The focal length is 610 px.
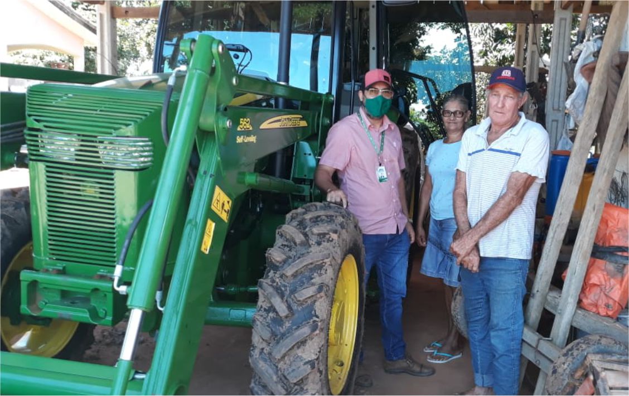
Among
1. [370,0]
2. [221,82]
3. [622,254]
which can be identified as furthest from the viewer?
[370,0]

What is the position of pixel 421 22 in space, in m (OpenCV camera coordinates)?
(0.87, -1.42, 4.95)

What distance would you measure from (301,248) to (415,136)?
2.35 m

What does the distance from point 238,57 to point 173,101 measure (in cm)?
143

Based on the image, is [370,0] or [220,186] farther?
[370,0]

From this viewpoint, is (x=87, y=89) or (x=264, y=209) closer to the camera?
(x=87, y=89)

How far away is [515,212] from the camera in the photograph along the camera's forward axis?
10.5ft

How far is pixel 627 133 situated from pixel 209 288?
2.28m

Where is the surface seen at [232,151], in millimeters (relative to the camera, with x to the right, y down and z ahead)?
(-355, -201, 2633)

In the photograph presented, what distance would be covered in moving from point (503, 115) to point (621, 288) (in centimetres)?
103

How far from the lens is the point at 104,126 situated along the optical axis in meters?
2.44

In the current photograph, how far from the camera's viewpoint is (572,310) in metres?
3.19

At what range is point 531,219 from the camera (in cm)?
321

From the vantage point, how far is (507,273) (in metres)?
3.21

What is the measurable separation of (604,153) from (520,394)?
1.55 m

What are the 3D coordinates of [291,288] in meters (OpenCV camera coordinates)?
(-0.10, 0.38, 2.61)

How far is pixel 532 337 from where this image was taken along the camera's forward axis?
3332 mm

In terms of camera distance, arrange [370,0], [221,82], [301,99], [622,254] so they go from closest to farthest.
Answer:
[221,82], [622,254], [301,99], [370,0]

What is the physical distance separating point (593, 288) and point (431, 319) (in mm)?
2145

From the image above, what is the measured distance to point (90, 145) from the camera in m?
2.46

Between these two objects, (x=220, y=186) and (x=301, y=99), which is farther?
(x=301, y=99)

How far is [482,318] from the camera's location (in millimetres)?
3443

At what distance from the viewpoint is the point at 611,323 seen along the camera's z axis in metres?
2.99
